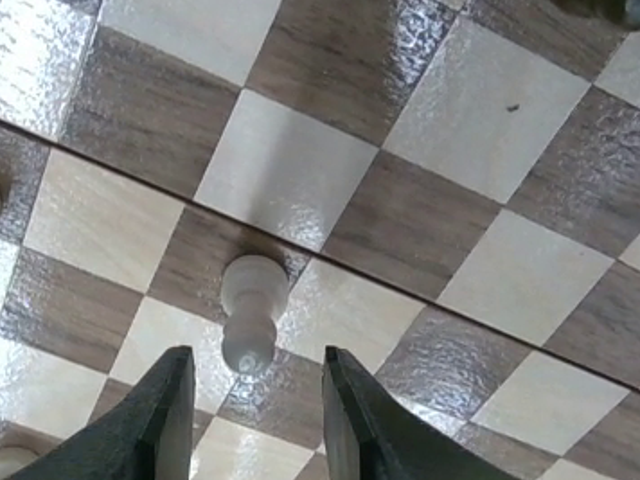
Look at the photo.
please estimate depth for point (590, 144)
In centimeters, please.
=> 14.8 centimeters
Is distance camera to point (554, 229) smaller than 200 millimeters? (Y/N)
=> Y
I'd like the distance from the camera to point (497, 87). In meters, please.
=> 0.142 meters
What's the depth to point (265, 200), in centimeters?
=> 15.3 centimeters
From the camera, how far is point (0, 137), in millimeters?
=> 143 millimeters
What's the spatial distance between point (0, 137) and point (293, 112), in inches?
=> 2.4 inches
